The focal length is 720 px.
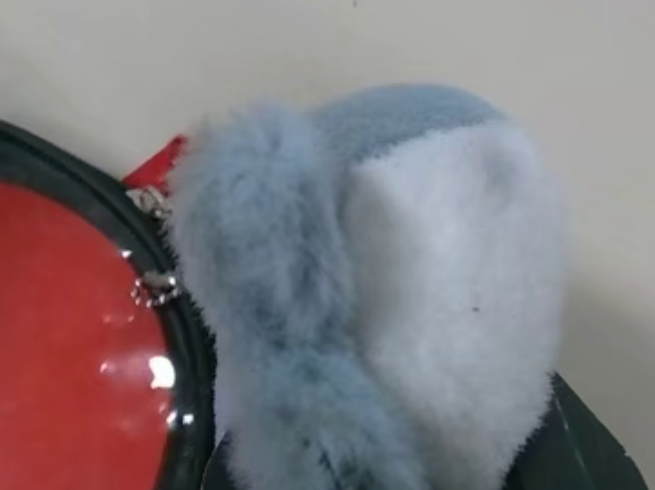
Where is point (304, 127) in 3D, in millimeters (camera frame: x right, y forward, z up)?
(-2, 69, 11)

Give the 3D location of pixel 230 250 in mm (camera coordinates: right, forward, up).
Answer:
(-8, 62, 0)

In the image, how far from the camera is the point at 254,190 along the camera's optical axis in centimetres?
6.3

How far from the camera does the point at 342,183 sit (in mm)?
67

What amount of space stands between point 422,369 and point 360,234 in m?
0.013

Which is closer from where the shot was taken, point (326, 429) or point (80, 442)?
point (326, 429)

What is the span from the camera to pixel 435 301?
64 millimetres

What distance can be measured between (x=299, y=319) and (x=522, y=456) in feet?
0.081

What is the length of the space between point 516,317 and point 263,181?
0.027 metres

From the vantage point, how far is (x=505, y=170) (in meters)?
0.072

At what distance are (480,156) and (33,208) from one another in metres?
0.138

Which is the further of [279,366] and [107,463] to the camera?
[107,463]

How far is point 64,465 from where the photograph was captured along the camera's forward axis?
14.9cm

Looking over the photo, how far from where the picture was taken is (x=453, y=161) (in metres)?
0.070

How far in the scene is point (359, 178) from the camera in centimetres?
6.7

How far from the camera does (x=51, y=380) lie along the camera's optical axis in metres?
0.159

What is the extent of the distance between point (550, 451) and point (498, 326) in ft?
0.042

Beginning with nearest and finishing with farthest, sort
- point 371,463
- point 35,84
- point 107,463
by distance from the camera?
1. point 371,463
2. point 107,463
3. point 35,84

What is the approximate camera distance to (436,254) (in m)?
0.065

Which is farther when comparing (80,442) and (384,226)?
(80,442)

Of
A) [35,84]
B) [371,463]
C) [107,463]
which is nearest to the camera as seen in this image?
[371,463]

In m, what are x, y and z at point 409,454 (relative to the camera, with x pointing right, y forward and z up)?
(0.007, 0.060, -0.018)

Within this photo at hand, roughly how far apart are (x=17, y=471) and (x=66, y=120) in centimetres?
10.8
